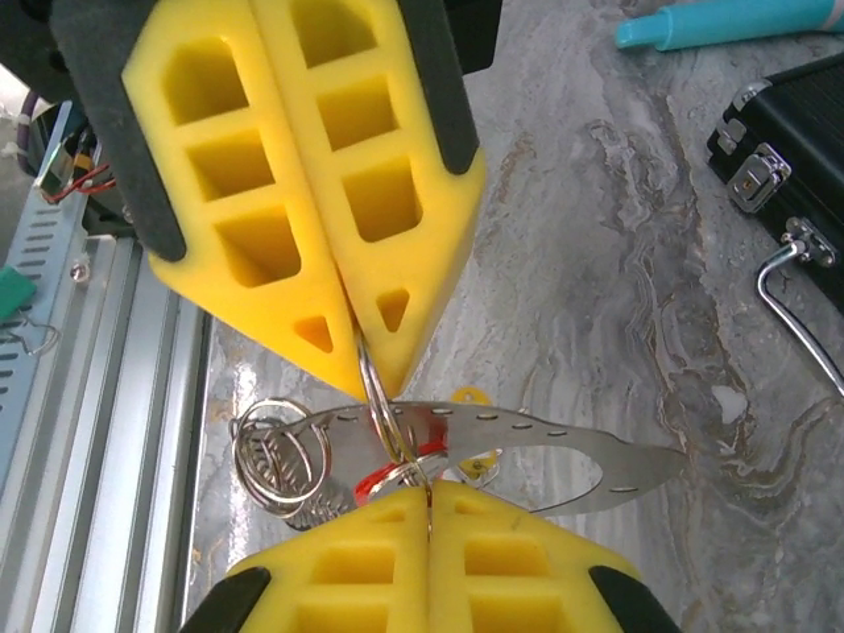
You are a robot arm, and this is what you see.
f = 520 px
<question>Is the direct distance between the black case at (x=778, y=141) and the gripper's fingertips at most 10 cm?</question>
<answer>No.</answer>
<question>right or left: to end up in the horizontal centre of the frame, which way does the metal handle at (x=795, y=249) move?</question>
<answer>Left.</answer>
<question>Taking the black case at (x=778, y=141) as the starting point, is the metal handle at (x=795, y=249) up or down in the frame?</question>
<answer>Down.</answer>
